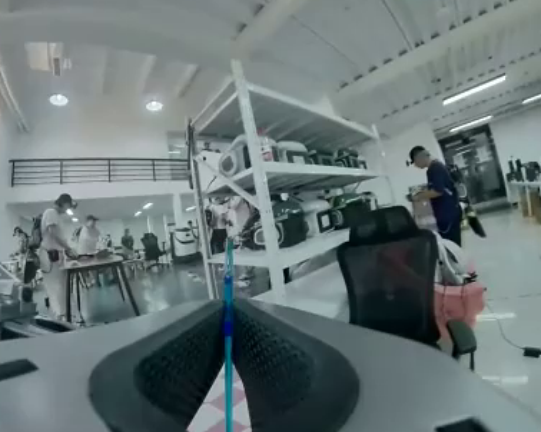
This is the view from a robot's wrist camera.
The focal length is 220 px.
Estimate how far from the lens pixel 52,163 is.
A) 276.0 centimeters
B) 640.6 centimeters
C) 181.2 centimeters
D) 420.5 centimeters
D) 420.5 centimeters
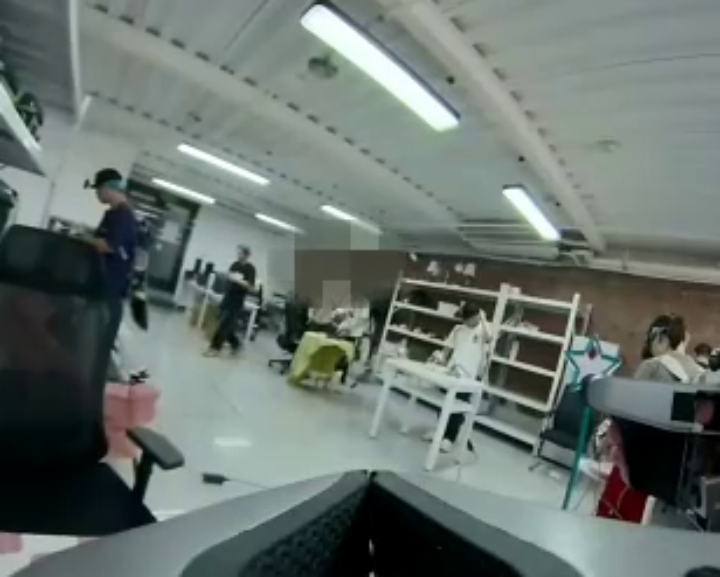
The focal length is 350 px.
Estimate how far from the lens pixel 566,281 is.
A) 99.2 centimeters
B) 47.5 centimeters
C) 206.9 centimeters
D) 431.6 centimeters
D) 431.6 centimeters
